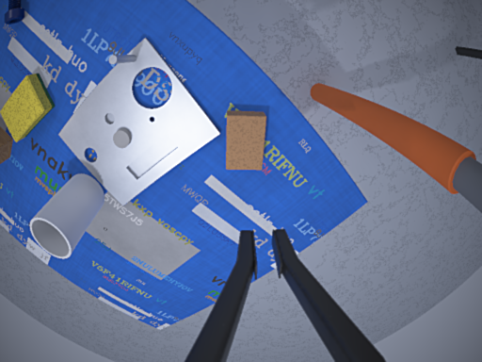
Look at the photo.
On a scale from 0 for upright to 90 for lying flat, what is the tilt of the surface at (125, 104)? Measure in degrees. ~90 deg
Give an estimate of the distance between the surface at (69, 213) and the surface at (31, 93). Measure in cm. ~16.0 centimetres
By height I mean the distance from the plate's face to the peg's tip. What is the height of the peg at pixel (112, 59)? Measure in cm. ~5.0 centimetres
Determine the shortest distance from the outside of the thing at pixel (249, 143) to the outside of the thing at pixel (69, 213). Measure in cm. ~18.4 centimetres
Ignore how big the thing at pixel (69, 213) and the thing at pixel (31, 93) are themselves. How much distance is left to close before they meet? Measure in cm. ~9.6 centimetres
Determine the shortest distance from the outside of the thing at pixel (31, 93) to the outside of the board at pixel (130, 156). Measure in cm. ~3.2 centimetres
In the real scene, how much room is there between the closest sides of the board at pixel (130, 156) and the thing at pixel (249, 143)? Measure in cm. ~0.7 centimetres
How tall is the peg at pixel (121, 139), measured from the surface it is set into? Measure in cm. ~0.8 centimetres
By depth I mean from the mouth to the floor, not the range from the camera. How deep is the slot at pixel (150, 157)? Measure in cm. ~0.6 centimetres
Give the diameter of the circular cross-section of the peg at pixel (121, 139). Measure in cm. ~2.2 centimetres
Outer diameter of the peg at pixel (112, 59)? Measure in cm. ~0.8 centimetres
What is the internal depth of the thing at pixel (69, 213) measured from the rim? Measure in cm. ~9.9 centimetres
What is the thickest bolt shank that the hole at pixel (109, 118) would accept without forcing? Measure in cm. ~1.4 centimetres
